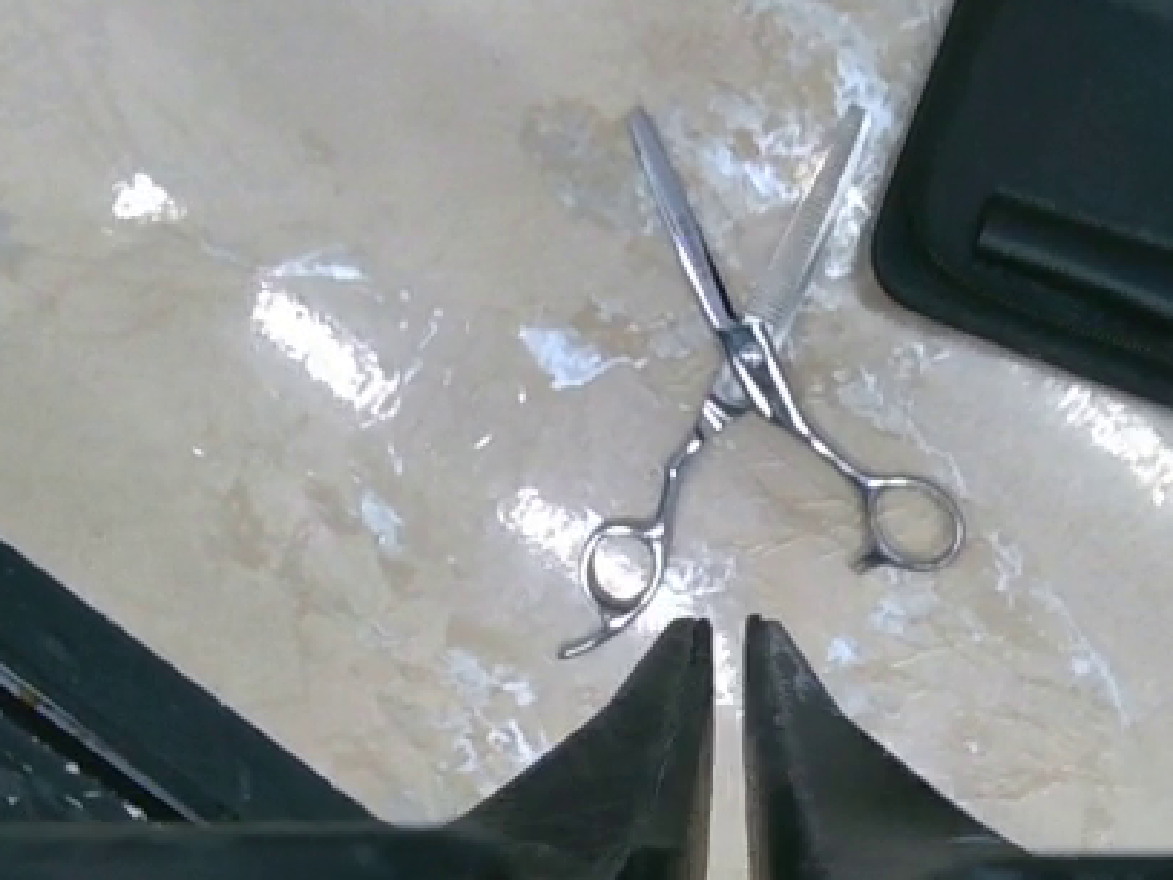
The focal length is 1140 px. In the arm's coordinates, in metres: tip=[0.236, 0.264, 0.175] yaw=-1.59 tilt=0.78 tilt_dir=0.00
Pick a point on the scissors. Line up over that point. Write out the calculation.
Scissors: at (751, 381)
Spot straight below the gripper: (722, 642)
Error right in the image ≈ 0.003 m
Error up in the image ≈ 0.036 m
Image right, in the arm's axes = (cos(yaw), sin(yaw)) = (cos(-1.59), sin(-1.59)) = (-0.019, -1.000)
Image up, in the arm's axes = (-sin(yaw), cos(yaw)) = (1.000, -0.019)
Move = error right × image right + error up × image up = 0.003 × (-0.019, -1.000) + 0.036 × (1.000, -0.019) = (0.036, -0.004) m
New position = tip + move = (0.236, 0.264) + (0.036, -0.004) = (0.272, 0.260) m
Distance to move = √(0.036² + (-0.004)²) = 0.036 m
Lined up already (within 0.02 m)? 0.036 ≥ 0.02, so no
